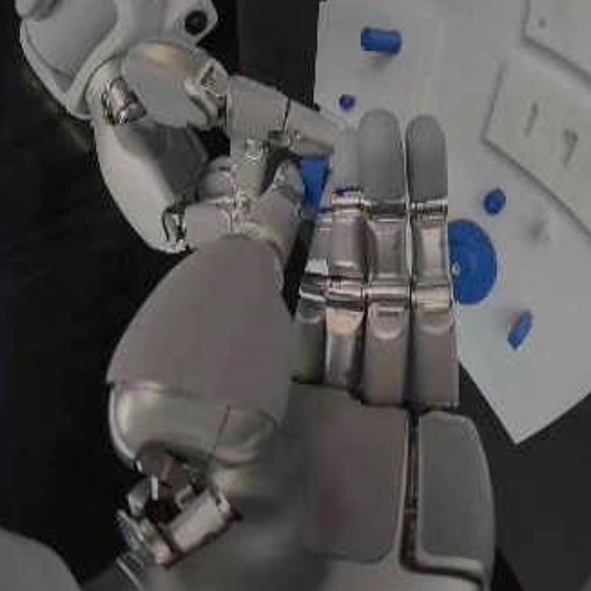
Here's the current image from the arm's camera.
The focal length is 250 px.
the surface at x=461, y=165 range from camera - 16.2 cm
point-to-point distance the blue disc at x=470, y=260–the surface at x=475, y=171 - 5.5 cm
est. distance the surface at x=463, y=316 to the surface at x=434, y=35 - 19.9 cm
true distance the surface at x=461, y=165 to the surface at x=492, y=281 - 7.8 cm
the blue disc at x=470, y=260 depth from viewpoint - 16.9 cm
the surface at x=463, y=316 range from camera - 21.1 cm
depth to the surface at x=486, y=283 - 16.7 cm
